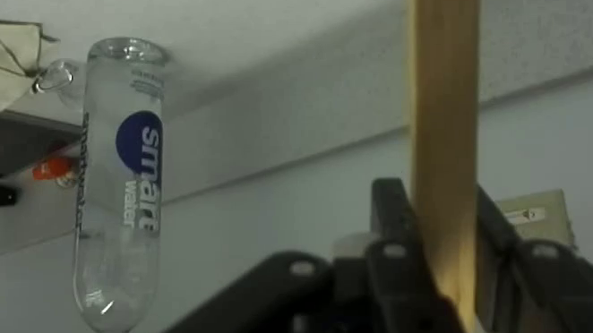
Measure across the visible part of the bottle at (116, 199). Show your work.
Real span ≈ 6.9 cm
Edge pixels: (78, 198), (160, 202)
Span in pixels = sqrt((160 - 78)^2 + (202 - 198)^2) = 82 px
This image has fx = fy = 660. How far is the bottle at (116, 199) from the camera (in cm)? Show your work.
Distance = focal length * real span / span in pixels = 660 * 6.9 / 82 = 55.5 cm
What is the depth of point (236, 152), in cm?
70.9
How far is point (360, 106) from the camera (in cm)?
60.0
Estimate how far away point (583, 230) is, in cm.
44.8
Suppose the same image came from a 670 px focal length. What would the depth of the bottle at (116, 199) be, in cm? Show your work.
Distance = focal length * real span / span in pixels = 670 * 6.9 / 82 = 56.4 cm
